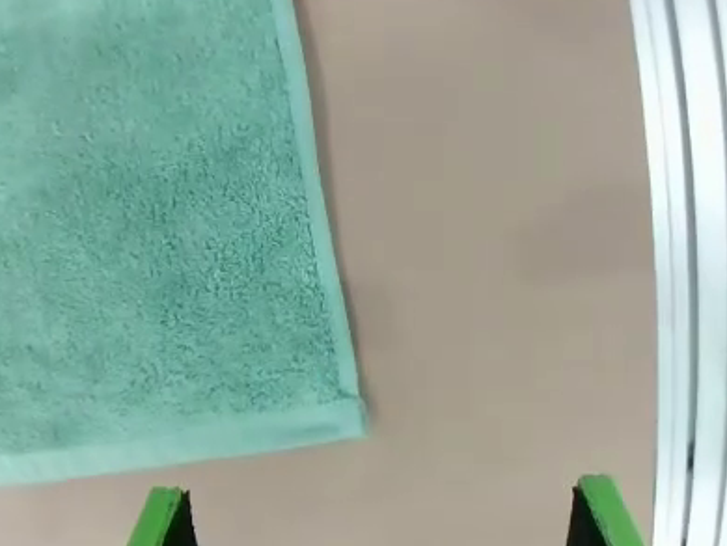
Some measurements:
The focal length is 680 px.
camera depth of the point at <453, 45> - 236 mm
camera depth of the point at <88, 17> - 235 mm
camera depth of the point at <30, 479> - 288 mm
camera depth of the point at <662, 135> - 377 mm
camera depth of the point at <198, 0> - 233 mm
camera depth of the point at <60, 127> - 246 mm
